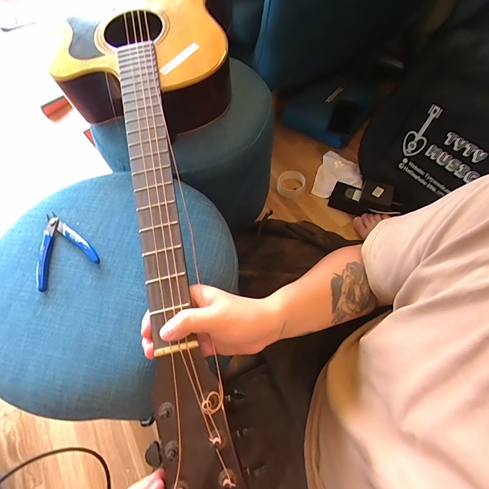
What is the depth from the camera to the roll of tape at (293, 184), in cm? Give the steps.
Edge pixels: (276, 184), (305, 184)
True size across the line of sight ~ 9.0 cm
Size in the image = 305 - 276 = 29 px
Focal length ~ 300 px
Depth = focal length * true size / size in the image = 300 * 9.0 / 29 = 93.1 cm
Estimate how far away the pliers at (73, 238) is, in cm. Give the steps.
Edge pixels: (47, 216), (47, 286)
True size across the line of sight ~ 9.7 cm
Size in the image = 286 - 216 = 70 px
Depth = focal length * true size / size in the image = 300 * 9.7 / 70 = 41.6 cm
